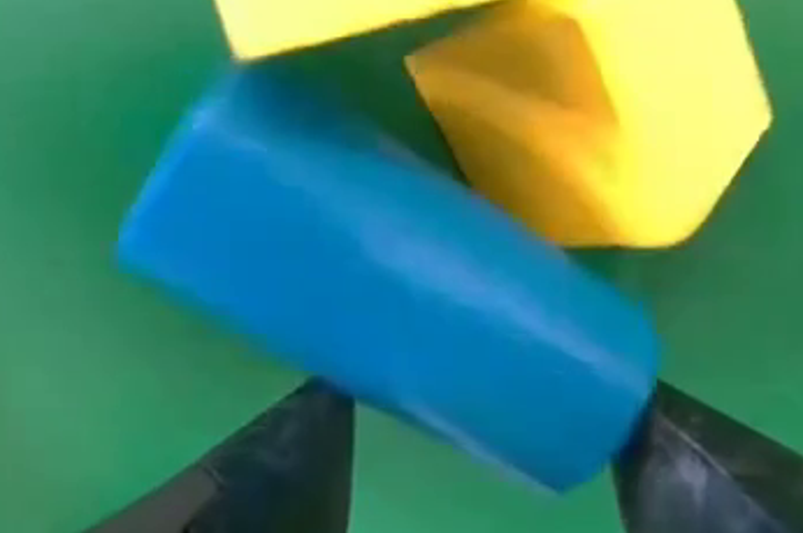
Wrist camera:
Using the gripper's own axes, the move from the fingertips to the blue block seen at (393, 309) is 1.3 centimetres left, 2.4 centimetres up and 2.1 centimetres back.
